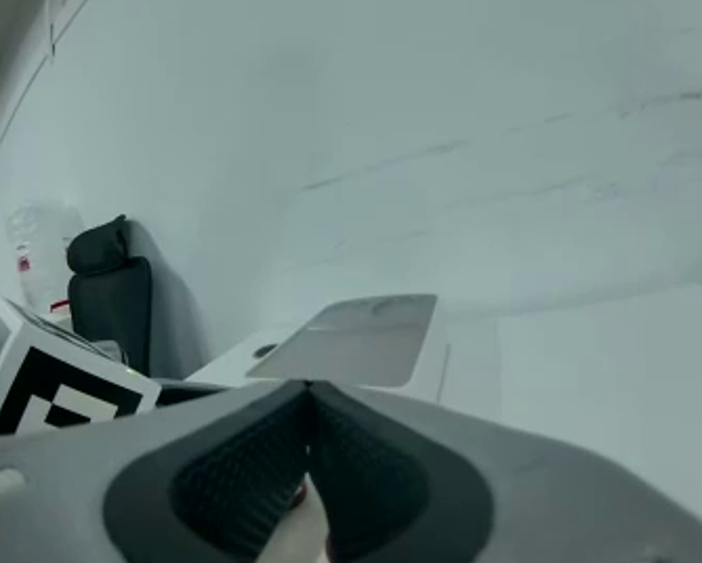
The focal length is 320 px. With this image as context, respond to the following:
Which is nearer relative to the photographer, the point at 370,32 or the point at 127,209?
the point at 370,32

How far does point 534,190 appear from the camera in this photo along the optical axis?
492 millimetres

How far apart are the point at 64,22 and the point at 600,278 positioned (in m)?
2.097

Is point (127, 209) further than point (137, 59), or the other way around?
point (127, 209)

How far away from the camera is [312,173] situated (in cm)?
62.4

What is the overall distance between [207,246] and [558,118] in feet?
2.724

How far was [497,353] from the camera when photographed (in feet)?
1.531

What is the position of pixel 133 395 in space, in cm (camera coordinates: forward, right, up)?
(11.2, -8.7, -5.1)

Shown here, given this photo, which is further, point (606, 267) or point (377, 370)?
point (606, 267)

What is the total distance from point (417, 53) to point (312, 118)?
9.59 inches

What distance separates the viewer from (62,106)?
911 millimetres

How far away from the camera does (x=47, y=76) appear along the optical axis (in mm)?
916

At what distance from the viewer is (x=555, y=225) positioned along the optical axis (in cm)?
49.7

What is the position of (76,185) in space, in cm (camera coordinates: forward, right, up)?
(98.5, -113.2, 35.5)

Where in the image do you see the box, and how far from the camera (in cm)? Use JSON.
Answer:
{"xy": [362, 341], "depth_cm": 40.4}

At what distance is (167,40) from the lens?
639 millimetres

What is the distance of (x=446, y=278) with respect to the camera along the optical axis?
0.593 metres

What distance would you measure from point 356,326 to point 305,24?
608mm
